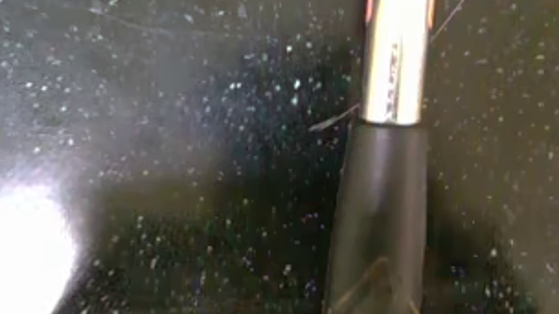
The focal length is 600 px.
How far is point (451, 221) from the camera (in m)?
0.11
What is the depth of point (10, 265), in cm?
10.7
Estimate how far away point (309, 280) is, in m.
0.11
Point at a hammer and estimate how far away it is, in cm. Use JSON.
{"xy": [381, 226], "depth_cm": 10.0}
